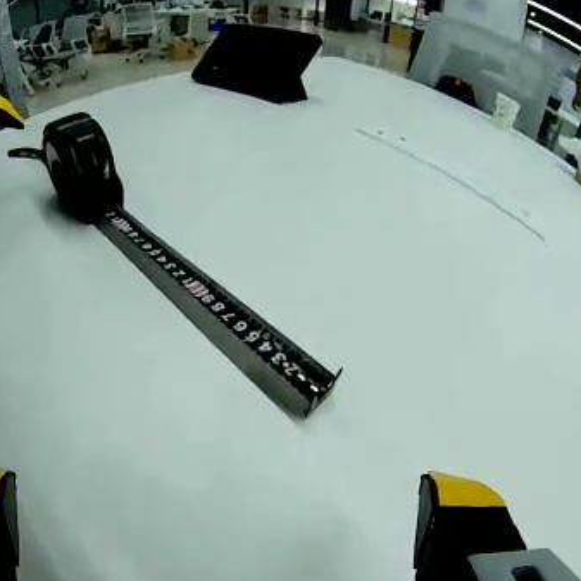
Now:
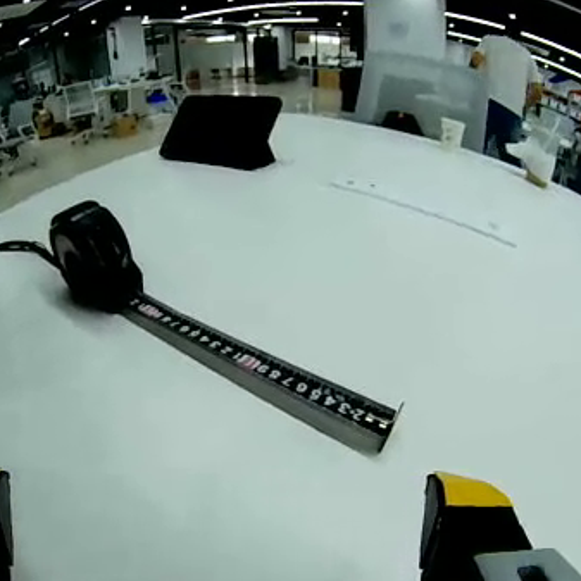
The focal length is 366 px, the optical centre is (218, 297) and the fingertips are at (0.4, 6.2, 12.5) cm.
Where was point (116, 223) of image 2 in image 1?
[103, 135]
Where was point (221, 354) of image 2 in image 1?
[173, 277]
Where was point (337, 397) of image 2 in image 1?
[275, 344]
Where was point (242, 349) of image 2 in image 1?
[194, 274]
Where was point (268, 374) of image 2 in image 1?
[211, 306]
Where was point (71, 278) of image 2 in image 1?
[58, 185]
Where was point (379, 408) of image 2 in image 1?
[317, 368]
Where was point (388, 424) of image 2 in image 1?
[322, 389]
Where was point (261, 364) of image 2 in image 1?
[208, 293]
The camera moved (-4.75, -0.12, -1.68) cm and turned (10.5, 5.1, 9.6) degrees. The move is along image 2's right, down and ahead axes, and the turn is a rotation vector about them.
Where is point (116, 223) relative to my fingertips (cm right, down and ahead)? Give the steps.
Match in image 1: (103, 135)
Lens distortion: too large to triangulate
Depth by eye ~ 28.8 cm
Right of the camera ~ -8.3 cm
Down from the camera ~ -6.1 cm
From the fingertips = (right, down, depth) - fingertips = (-8.3, -6.1, 28.8) - (0.4, 6.2, 12.5) = (-8.7, -12.3, 16.3) cm
If I closed now, would that point be between the fingertips? no
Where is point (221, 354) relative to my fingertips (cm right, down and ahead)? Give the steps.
Match in image 1: (173, 277)
Lens distortion: small
Corrected for the turn = (173, 277) rotated by (-10.5, -5.1, -9.6) degrees = (142, 355)
Shift in x = 142 - 221 = -79 px
Pixels from centre = 142 - 218 = -76 px
Depth = (focal length * move right - pixels from centre * move ahead) / shift = (366 * (-4.75) - (-76) * (-1.68)) / (-79) = (-1738.5 - 127.68) / (-79) = -1866.18 / (-79) = 23.6 cm
Right of the camera = (x - centre x) * depth / focal length = (221 - 218) * 23.6 / 366 = 0.2 cm
Down from the camera = (y - centre y) * depth / focal length = (354 - 297) * 23.6 / 366 = 3.7 cm
From the fingertips = (right, down, depth) - fingertips = (0.2, 3.7, 23.6) - (0.4, 6.2, 12.5) = (-0.2, -2.5, 11.1) cm
If I closed now, would that point be between the fingertips? no
